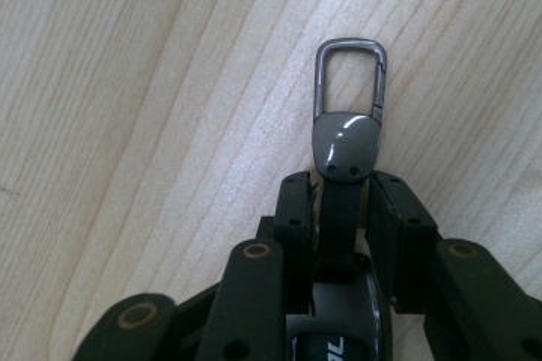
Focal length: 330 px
breadth of the grey metal snap clip ... 0.021m
the grey metal snap clip observed depth ... 0.084m
